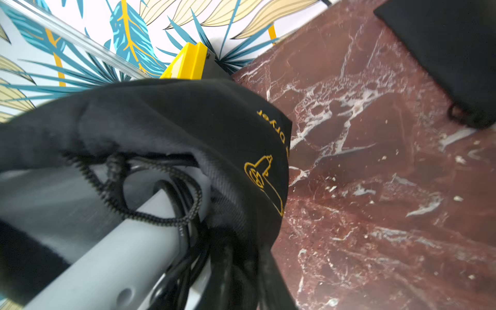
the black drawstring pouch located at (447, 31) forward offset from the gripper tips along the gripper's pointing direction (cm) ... 21
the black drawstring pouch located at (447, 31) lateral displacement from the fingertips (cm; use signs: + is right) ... 27
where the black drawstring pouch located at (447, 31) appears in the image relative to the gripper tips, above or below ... above
